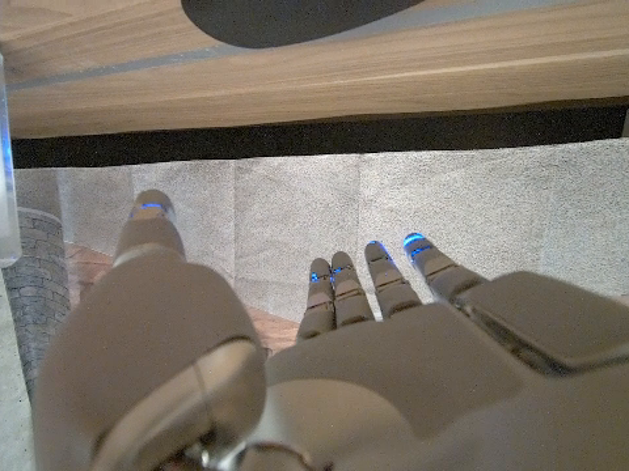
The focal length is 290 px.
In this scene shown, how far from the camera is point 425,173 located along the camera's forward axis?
1.408 ft

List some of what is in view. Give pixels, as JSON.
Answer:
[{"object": "glasses case", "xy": [295, 16]}]

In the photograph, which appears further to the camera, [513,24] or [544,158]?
[544,158]

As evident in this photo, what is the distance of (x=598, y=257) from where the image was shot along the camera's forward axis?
0.392m

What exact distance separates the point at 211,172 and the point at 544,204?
19.03 inches

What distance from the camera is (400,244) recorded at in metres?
0.446

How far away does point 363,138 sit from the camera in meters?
0.468

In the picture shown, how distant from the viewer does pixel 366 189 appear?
0.449 metres

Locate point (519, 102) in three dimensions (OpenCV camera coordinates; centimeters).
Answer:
(25.3, -15.2, 41.1)

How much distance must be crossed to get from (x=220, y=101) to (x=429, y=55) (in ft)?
0.840

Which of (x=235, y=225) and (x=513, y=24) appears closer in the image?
(x=513, y=24)

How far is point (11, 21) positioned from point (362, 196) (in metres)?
0.405

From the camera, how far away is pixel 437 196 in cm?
42.9

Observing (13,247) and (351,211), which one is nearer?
(13,247)

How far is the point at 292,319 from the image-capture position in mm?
497

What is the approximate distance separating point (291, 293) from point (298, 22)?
388 millimetres

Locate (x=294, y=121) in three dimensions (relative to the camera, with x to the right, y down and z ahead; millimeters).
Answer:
(-37, -173, 489)

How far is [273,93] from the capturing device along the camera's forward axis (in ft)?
1.199
